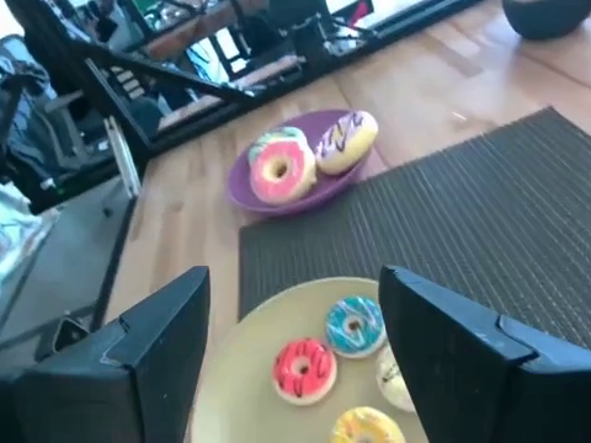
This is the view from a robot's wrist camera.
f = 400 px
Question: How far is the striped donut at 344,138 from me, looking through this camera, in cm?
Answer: 44.4

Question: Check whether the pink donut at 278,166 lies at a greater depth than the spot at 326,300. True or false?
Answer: true

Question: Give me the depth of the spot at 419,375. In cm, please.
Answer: 8.8

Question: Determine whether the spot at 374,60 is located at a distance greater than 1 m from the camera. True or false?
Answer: false

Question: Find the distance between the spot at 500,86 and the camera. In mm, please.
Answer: 485

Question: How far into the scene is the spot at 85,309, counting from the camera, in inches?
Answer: 19.5

